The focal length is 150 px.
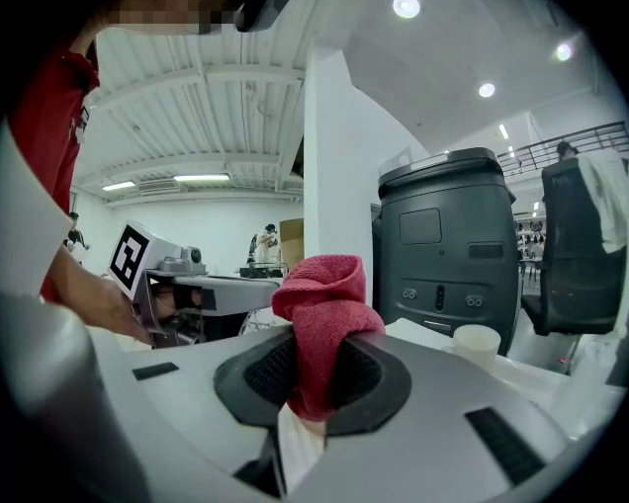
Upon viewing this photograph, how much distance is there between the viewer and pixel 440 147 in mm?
3816

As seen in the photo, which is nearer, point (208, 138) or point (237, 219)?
point (208, 138)

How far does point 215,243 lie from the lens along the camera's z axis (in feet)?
11.04

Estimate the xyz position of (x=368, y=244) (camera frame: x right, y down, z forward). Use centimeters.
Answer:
(22.6, -2.9, 60.1)

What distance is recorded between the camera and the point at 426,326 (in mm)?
439

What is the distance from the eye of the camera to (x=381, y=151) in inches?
76.43

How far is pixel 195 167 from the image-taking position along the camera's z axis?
7.620 ft

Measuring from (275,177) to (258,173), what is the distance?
0.40m

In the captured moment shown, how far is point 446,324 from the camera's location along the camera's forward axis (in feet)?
1.27

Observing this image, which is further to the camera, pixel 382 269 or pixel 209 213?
pixel 209 213

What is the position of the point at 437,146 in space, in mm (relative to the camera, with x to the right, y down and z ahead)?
(4538, -3869, 3822)

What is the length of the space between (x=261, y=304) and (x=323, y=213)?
0.46 metres

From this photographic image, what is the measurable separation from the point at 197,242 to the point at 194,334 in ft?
13.84

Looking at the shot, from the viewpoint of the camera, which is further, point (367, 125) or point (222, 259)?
point (222, 259)

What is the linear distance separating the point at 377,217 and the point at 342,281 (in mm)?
1007

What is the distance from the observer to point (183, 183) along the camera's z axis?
9.436ft

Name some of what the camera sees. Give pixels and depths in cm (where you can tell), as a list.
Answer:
- white cup [478,347]
- dark grey bin [448,256]: 40.1 cm
- cloth [323,293]: 9.2 cm

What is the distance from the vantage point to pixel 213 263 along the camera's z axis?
3.33 m
